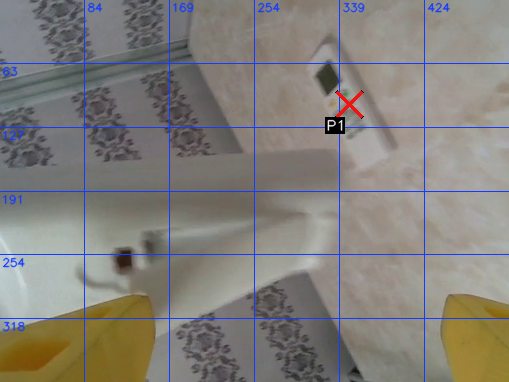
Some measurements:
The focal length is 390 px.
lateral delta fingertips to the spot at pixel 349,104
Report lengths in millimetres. right: 54
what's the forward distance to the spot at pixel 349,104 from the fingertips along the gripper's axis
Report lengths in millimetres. 306
